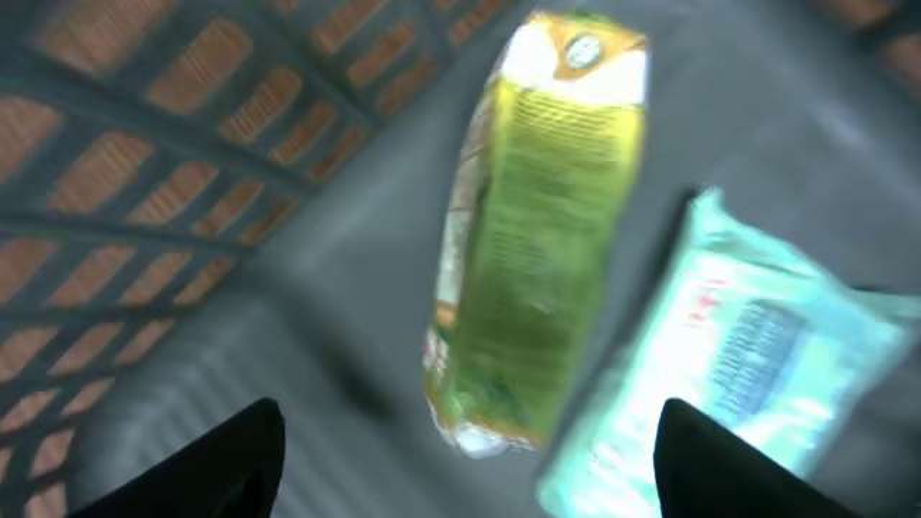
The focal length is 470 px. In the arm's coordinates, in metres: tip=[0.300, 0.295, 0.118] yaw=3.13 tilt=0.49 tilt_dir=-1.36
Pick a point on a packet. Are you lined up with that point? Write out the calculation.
Packet: pixel (766, 344)
Going straight down, the gripper lands at: (477, 376)
Gap right in the image: about 0.099 m
Gap up in the image: about 0.006 m
Image right, in the arm's axes = (cos(yaw), sin(yaw)) = (cos(3.13), sin(3.13)) = (-1.000, 0.012)
Image up, in the arm's axes = (-sin(yaw), cos(yaw)) = (-0.012, -1.000)
Move = gap right * image right + gap up * image up = 0.099 * (-1.000, 0.012) + 0.006 * (-0.012, -1.000) = (-0.099, -0.005) m
Target = tip + move = (0.300, 0.295) + (-0.099, -0.005) = (0.201, 0.290) m
Length of the move = sqrt((-0.099)^2 + (-0.005)^2) = 0.099 m
Lined up (within 0.02 m)? 0.099 >= 0.02, so no
